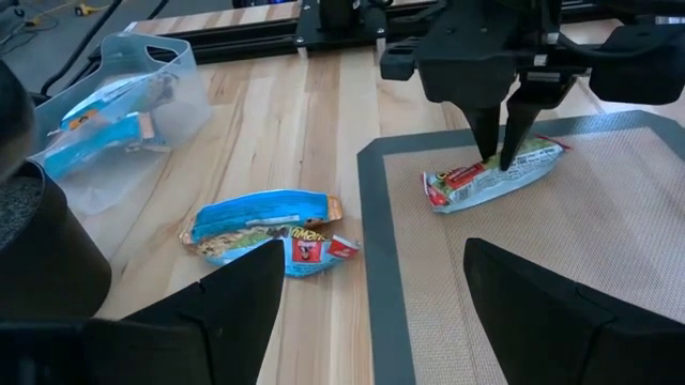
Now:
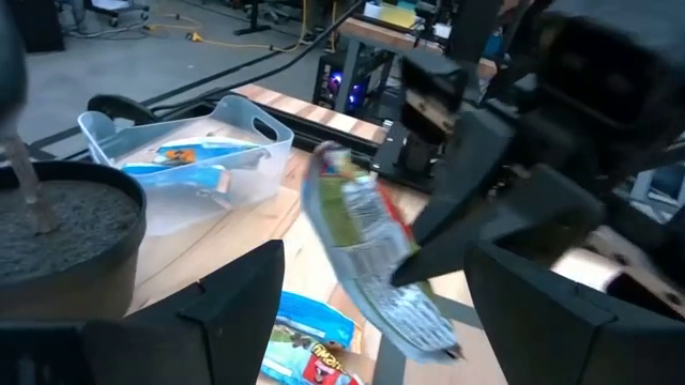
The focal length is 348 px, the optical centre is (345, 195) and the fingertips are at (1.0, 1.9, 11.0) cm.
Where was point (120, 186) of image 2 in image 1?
[21, 173]
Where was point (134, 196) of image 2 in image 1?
[35, 174]
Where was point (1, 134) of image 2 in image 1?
out of view
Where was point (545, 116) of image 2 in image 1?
out of view
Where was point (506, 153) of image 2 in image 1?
out of view
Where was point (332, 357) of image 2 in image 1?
[312, 232]
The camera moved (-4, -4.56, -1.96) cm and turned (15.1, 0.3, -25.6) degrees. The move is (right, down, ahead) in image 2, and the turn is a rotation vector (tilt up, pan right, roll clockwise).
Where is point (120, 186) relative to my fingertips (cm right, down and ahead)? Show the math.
Match in image 1: (21, 173)
Lens distortion: small
With the camera's turn undone = (21, 173) rotated by (-15.1, -0.3, 25.6) degrees = (49, 127)
Disparity in x = 49 - 120 = -71 px
Pixels from centre = 49 - 345 = -296 px
Depth = (focal length * move right - pixels from centre * move ahead) / disparity = (348 * (-4) - (-296) * (-1.96)) / (-71) = (-1392 - 580.16) / (-71) = -1972.16 / (-71) = 27.8 cm
Right of the camera ≈ -18.2 cm
Down from the camera ≈ -0.7 cm
From the fingertips = (right, down, depth) - fingertips = (-18.2, -0.7, 27.8) - (1.0, 1.9, 11.0) = (-19.2, -2.6, 16.8) cm
Is that point where the fingertips would close? no
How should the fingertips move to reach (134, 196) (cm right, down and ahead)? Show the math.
Match in image 1: (35, 174)
Lens distortion: small
With the camera's turn undone = (35, 174) rotated by (-15.1, -0.3, 25.6) degrees = (60, 133)
Disparity in x = 60 - 134 = -74 px
Pixels from centre = 60 - 345 = -285 px
Depth = (focal length * move right - pixels from centre * move ahead) / disparity = (348 * (-4) - (-285) * (-1.96)) / (-74) = (-1392 - 558.6) / (-74) = -1950.6 / (-74) = 26.4 cm
Right of the camera ≈ -16.2 cm
Down from the camera ≈ 0.0 cm
From the fingertips = (right, down, depth) - fingertips = (-16.2, 0.0, 26.4) - (1.0, 1.9, 11.0) = (-17.2, -1.9, 15.4) cm
Is that point where the fingertips would close? no
